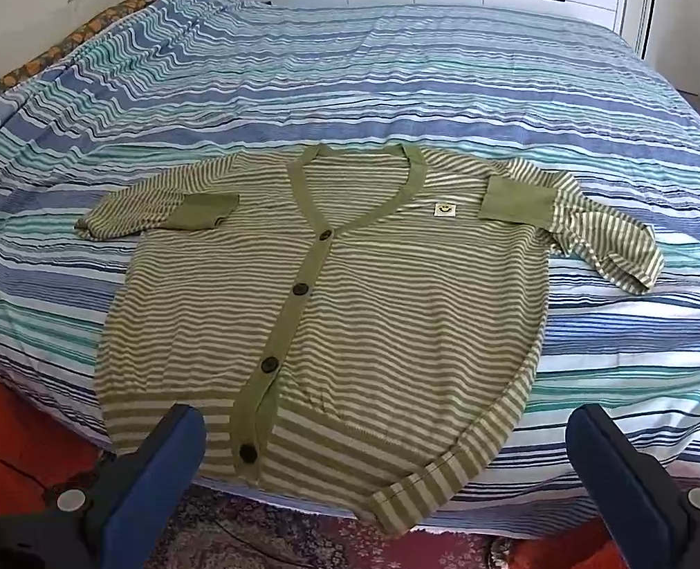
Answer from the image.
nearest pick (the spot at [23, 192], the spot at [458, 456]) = spot at [458, 456]
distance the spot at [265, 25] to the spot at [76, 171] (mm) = 994
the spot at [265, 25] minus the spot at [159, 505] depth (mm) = 1261
